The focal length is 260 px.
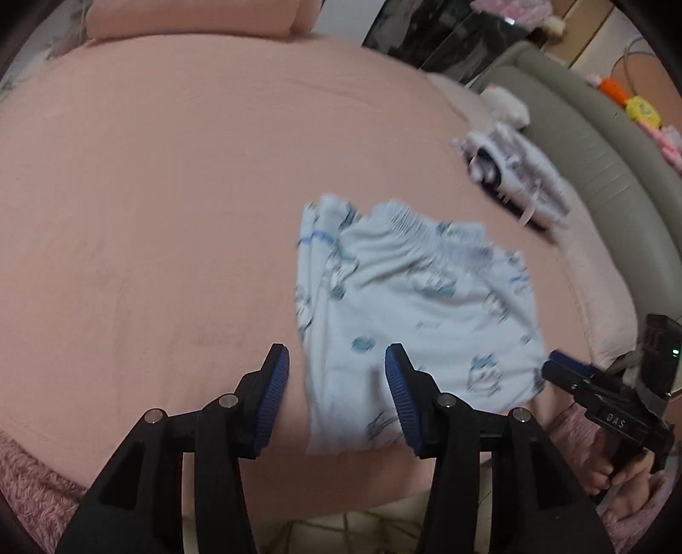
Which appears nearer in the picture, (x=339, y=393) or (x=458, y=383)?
(x=339, y=393)

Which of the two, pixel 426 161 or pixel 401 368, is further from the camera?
pixel 426 161

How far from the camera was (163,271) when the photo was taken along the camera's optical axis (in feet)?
0.358

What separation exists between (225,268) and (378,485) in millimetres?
130

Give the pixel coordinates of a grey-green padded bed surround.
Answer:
(596, 140)

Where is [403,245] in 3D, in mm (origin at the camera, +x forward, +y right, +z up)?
(169, 45, 24)

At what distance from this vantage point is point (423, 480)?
4.06 inches

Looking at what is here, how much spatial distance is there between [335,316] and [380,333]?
1.03 inches

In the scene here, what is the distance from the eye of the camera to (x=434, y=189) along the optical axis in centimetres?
24.6

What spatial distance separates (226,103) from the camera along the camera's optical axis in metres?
0.200

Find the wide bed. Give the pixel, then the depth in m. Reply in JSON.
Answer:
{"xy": [162, 179], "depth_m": 0.133}

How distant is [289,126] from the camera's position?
21.0cm

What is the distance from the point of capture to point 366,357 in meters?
0.126

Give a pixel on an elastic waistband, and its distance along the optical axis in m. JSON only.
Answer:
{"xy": [460, 253], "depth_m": 0.191}

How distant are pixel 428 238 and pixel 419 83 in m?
0.810

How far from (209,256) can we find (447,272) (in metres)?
0.153

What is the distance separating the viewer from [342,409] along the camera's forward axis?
0.110 metres

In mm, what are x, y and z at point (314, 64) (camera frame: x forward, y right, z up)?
(369, -38, 412)

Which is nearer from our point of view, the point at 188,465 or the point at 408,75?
the point at 188,465

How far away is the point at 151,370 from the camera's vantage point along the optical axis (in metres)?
0.087
